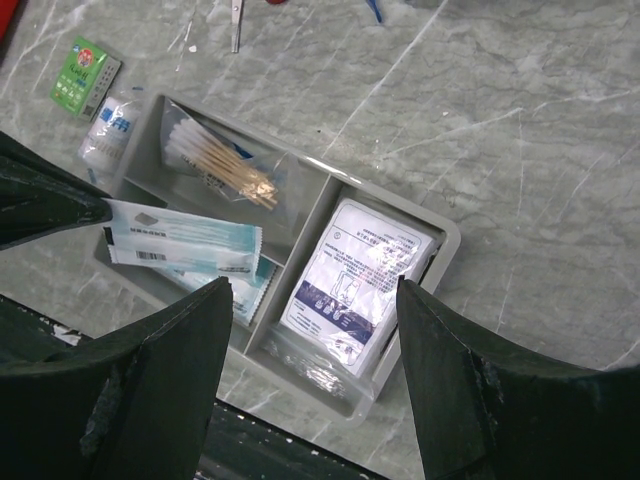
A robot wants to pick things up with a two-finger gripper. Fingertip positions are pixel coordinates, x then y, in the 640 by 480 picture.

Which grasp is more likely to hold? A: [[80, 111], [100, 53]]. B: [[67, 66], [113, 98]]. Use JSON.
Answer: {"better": "B", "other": "too_narrow"}

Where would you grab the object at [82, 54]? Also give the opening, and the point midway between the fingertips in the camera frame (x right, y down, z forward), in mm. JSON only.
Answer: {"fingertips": [[73, 129], [107, 33]], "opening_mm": 85, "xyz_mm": [-200, -131, 328]}

